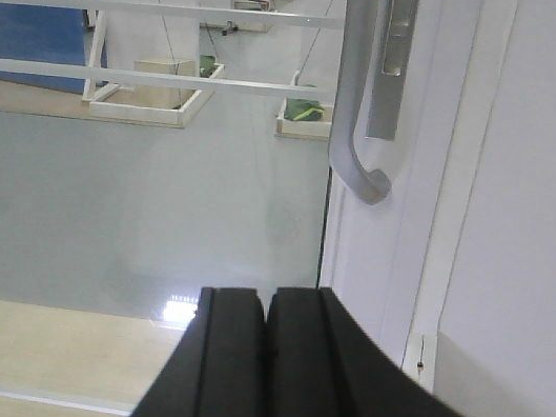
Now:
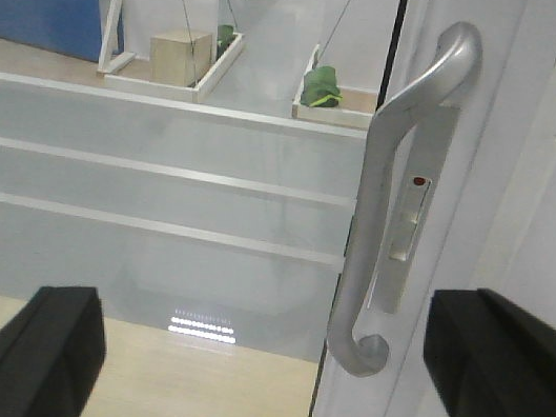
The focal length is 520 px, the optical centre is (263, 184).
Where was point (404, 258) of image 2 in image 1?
[397, 73]
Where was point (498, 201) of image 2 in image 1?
out of view
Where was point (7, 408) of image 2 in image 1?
on the gripper
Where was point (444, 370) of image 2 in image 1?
on the gripper
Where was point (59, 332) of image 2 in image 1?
on the gripper
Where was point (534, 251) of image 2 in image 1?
[520, 49]
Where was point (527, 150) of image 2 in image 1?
out of view
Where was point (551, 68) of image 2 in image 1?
out of view
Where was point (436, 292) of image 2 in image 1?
on the gripper
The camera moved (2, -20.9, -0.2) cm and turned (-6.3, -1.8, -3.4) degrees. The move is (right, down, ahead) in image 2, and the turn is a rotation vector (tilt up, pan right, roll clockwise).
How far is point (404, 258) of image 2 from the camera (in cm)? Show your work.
In image 1: (397, 73)
Lens distortion: small
With the camera's turn undone = (397, 73) rotated by (6.3, 1.8, 3.4) degrees = (427, 19)
Parallax in y = 19 − 258 = -239 px
Pixels from centre = 19 − 184 = -165 px
Depth = (focal length × move down − pixels from centre × move ahead) / parallax = (520 × (-20.9) − (-165) × (-0.2)) / (-239) = (-10868 − 33) / (-239) = -10901 / (-239) = 45.6 cm
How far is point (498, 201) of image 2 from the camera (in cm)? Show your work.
In image 1: out of view, so can't triangulate
Depth ≈ 41.6 cm
